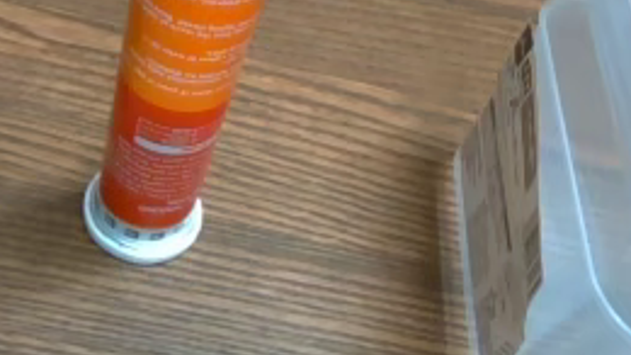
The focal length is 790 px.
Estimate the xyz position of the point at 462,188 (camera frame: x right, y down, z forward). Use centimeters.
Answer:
(4.9, 0.4, 26.9)

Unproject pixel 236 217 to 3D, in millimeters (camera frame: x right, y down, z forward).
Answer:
(-25, 13, 243)

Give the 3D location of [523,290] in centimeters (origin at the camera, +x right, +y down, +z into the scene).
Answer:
(5.3, 2.9, 20.2)

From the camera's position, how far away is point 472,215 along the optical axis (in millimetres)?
256

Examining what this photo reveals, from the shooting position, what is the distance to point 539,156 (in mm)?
204

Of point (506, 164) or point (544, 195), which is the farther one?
point (506, 164)

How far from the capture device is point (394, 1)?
334 mm

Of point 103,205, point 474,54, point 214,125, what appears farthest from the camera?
point 474,54

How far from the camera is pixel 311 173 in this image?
26.3 centimetres

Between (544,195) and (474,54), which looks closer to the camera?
(544,195)

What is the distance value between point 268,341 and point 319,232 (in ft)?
0.144

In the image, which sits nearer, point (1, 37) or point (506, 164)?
point (506, 164)

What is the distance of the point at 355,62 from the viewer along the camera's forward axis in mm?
304

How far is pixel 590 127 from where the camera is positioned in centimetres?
19.3

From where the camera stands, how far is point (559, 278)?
18.7 centimetres

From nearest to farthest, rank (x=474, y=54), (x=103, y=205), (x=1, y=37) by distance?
(x=103, y=205) → (x=1, y=37) → (x=474, y=54)

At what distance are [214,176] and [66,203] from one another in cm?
4.7

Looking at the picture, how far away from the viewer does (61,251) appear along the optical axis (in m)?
0.217

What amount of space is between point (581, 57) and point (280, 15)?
0.133 meters

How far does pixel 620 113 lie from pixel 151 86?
0.100 m

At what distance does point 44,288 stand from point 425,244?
0.121m

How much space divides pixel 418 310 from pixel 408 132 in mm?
73

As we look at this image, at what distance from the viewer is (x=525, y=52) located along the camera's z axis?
0.746 feet
